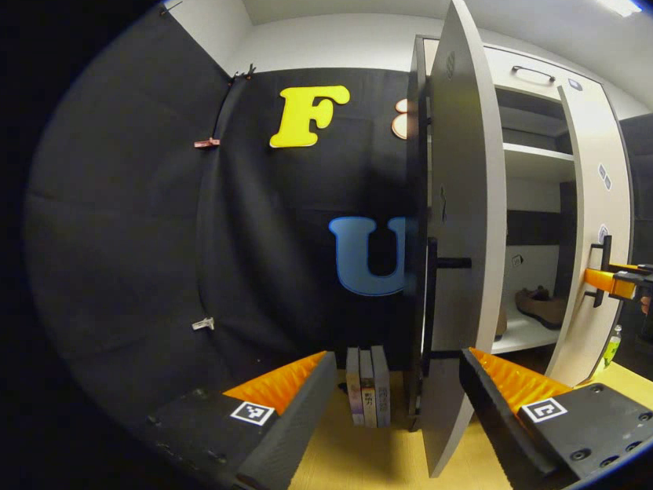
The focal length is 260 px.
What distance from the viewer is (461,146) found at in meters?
0.199

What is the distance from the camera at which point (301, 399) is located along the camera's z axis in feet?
0.311

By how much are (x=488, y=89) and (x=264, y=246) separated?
86.6 cm

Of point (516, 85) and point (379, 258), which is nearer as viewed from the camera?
point (516, 85)

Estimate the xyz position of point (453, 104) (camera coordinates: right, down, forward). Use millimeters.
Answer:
(130, -181, 214)

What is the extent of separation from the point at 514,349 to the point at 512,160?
18.51 inches

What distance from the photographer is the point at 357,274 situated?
0.924m

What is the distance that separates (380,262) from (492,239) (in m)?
0.778

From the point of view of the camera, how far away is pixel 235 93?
86.2 centimetres

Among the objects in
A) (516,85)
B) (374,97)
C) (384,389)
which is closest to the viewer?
(516,85)

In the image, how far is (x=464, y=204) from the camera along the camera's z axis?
7.91 inches

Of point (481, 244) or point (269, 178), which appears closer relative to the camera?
point (481, 244)

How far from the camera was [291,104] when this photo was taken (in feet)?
2.795

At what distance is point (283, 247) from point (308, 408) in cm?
83.2

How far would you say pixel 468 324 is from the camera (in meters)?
0.177

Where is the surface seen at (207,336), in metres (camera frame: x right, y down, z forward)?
(-0.513, 0.410, 0.889)

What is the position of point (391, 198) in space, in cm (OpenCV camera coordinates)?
(23.1, -19.4, 87.7)

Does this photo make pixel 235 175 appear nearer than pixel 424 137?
No

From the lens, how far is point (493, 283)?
145mm

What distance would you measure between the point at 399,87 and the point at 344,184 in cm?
54.2

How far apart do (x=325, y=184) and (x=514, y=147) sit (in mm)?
645

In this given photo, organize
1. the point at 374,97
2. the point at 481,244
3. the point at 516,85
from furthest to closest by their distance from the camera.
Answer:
1. the point at 374,97
2. the point at 516,85
3. the point at 481,244

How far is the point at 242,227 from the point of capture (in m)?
0.898
